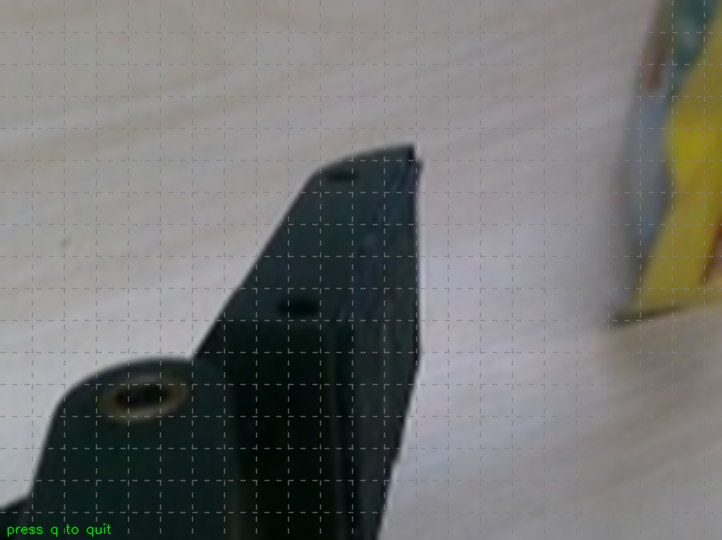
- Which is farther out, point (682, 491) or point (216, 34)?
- Point (216, 34).
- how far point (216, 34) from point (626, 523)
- 125 millimeters.
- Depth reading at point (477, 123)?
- 198 millimeters.
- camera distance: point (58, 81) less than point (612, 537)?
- No.
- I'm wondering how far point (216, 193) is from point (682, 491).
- 96 millimeters.
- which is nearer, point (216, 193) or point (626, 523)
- Point (626, 523).
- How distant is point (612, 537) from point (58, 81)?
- 132 millimeters.
